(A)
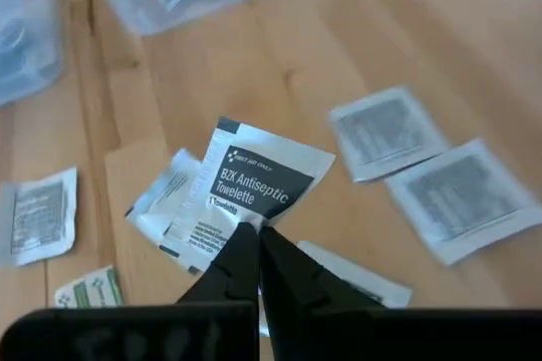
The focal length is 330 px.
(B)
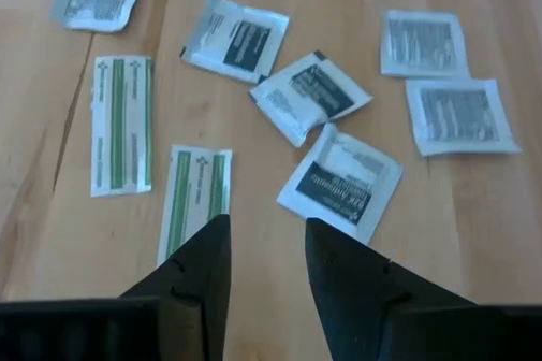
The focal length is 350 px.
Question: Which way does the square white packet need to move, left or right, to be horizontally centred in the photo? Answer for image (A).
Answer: left

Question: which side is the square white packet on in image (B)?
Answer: right

